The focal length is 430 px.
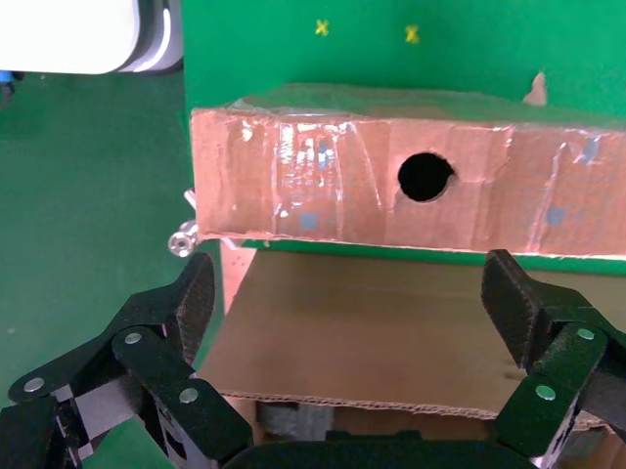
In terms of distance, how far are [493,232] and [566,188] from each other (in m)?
0.03

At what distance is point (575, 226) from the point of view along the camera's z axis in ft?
0.55

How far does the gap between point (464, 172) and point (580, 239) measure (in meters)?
0.06

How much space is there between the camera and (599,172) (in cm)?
16.0

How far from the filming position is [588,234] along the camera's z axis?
0.552ft

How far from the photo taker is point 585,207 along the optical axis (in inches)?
6.48

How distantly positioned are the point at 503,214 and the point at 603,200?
3.9cm

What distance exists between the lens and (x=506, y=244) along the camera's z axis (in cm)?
17.1

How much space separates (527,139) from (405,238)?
0.06m

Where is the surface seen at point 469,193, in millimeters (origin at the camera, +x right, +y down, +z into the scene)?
(61, -16, 165)

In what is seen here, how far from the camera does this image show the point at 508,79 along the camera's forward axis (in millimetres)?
348

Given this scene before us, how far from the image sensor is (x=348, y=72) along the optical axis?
37.1cm

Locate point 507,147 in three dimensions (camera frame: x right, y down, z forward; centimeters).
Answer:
(7.3, -3.3, 15.8)

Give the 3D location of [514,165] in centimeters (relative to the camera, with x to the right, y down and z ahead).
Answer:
(7.6, -2.6, 16.0)

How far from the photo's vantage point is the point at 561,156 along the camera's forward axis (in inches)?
6.22

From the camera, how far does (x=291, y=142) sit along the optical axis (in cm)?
16.5
